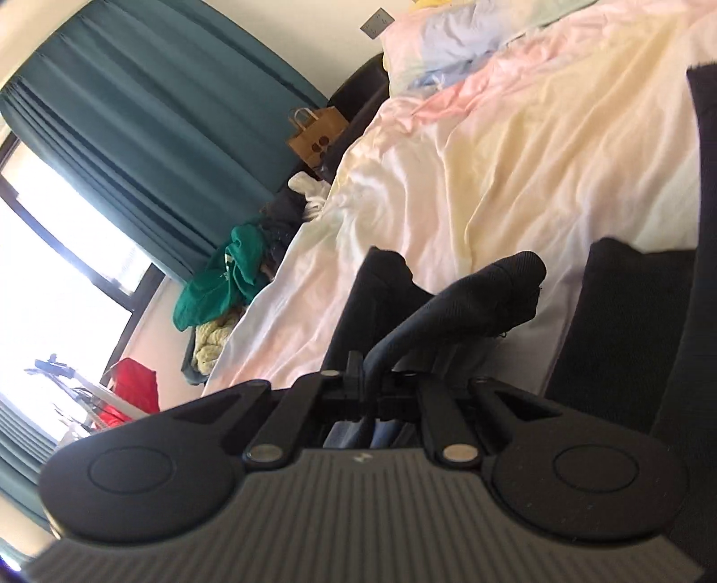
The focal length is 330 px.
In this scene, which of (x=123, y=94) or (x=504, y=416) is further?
(x=123, y=94)

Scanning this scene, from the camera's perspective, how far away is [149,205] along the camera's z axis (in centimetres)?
129.7

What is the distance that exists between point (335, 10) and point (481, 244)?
1.512m

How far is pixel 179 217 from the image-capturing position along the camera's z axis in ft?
4.557

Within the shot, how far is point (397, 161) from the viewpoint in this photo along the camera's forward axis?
50.2 cm

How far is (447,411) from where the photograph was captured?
7.3 cm

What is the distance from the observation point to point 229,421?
0.067 m

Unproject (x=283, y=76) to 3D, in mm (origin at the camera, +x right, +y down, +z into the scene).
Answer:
(-467, -1155, 1631)

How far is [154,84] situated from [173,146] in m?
0.405

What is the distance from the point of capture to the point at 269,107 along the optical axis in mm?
1610

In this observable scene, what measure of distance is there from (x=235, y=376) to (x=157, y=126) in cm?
149.7

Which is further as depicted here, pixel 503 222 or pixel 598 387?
pixel 503 222

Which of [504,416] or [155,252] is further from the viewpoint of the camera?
[155,252]

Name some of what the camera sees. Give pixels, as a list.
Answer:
- dark fabric [485,300]

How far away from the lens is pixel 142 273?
1464mm

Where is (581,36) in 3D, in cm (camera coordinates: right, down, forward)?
(31.4, -35.0, 30.9)

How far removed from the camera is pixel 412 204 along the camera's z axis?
1.292 feet

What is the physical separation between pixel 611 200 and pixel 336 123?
1460 mm
